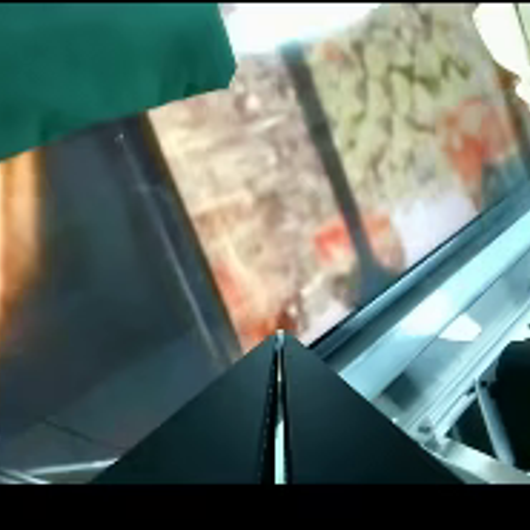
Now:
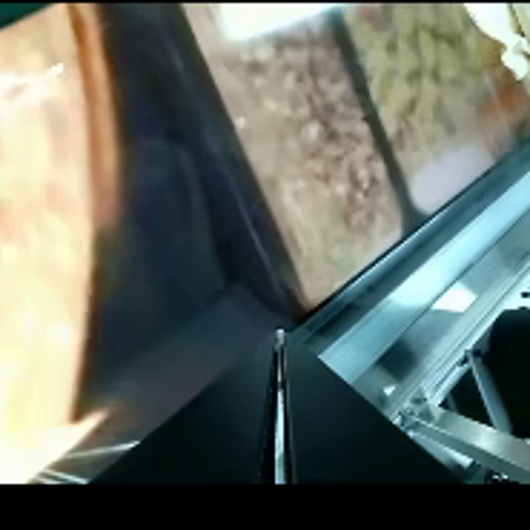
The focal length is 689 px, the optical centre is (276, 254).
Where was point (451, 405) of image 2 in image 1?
[456, 436]
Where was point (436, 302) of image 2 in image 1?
[444, 331]
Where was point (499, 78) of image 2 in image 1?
[512, 109]
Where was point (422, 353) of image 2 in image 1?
[428, 383]
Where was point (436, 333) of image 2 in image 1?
[442, 363]
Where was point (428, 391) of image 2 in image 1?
[434, 420]
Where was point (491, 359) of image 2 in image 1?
[497, 390]
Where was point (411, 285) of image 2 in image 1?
[419, 313]
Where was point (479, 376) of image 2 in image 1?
[485, 407]
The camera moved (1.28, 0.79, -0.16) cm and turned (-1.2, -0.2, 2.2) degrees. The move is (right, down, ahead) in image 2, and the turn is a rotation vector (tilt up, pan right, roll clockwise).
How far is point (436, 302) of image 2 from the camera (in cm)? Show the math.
Same point in image 1: (444, 331)
Lens distortion: small
With the camera's turn undone = (444, 331) rotated by (1.2, 0.2, -2.2) degrees = (449, 310)
Parallax in x = 449 - 436 = 13 px
Pixels from centre = 449 - 276 = 173 px
Depth = (focal length * move right - pixels from centre * move ahead) / parallax = (689 * 1.28 - 173 * (-0.16)) / 13 = (881.92 - (-27.68)) / 13 = 909.6 / 13 = 70.0 cm
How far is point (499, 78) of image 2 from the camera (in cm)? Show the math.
Same point in image 1: (512, 109)
Lens distortion: small
With the camera's turn undone = (512, 109) rotated by (1.2, 0.2, -2.2) degrees = (510, 85)
Parallax in x = 510 - 499 = 11 px
Pixels from centre = 510 - 276 = 234 px
Depth = (focal length * move right - pixels from centre * move ahead) / parallax = (689 * 1.28 - 234 * (-0.16)) / 11 = (881.92 - (-37.44)) / 11 = 919.36 / 11 = 83.6 cm
